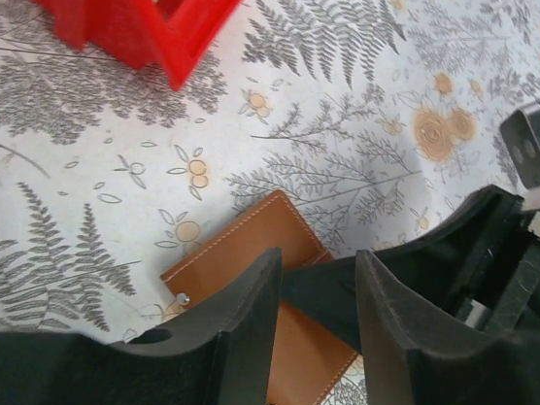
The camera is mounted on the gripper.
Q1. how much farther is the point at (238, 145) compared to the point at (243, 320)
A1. 6.7 in

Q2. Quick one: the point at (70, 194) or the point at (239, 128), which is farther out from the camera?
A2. The point at (239, 128)

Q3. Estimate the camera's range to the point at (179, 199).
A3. 9.1 in

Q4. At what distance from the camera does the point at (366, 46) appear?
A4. 12.5 in

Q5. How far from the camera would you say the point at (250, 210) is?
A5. 9.1 in

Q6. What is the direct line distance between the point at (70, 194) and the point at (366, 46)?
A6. 9.1 in

